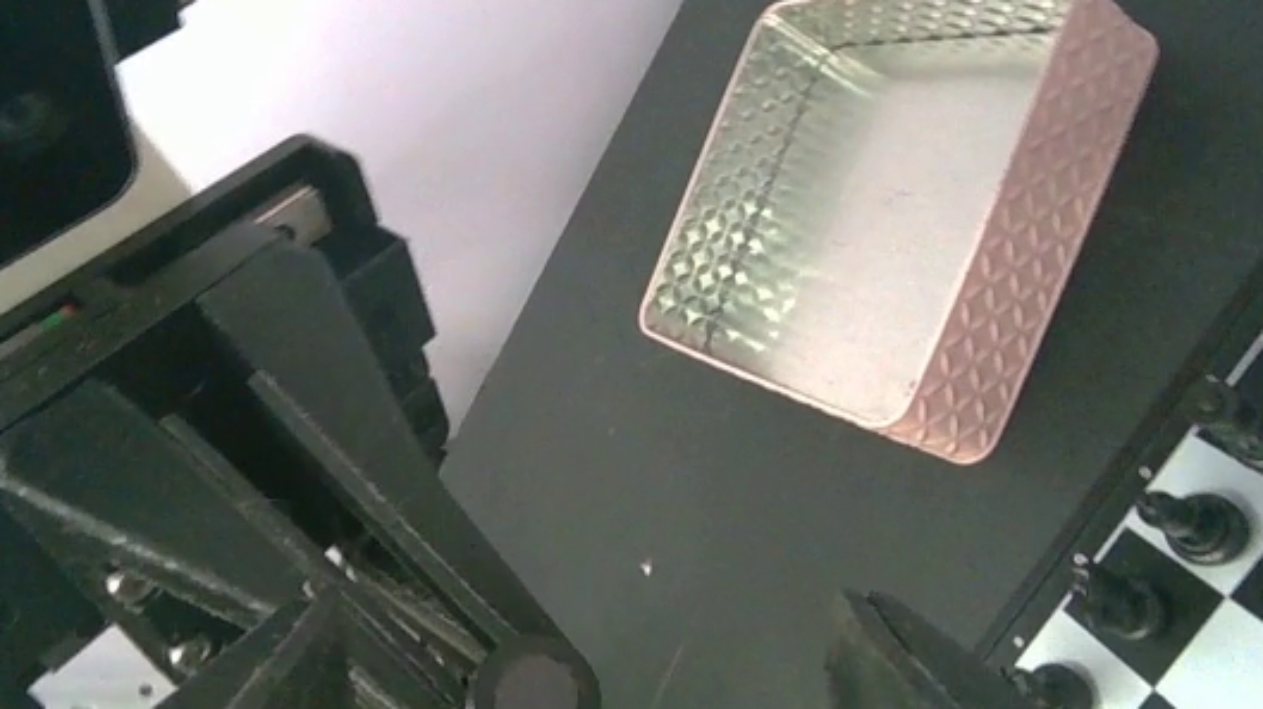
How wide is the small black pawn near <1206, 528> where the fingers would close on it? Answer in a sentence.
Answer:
For the small black pawn near <1206, 528>, the width is 2 cm.
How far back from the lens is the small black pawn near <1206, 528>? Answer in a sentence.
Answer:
From the viewpoint of this photo, the small black pawn near <1206, 528> is 24 cm away.
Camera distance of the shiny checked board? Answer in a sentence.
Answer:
Relative to the camera, the shiny checked board sits at a depth of 25 cm.
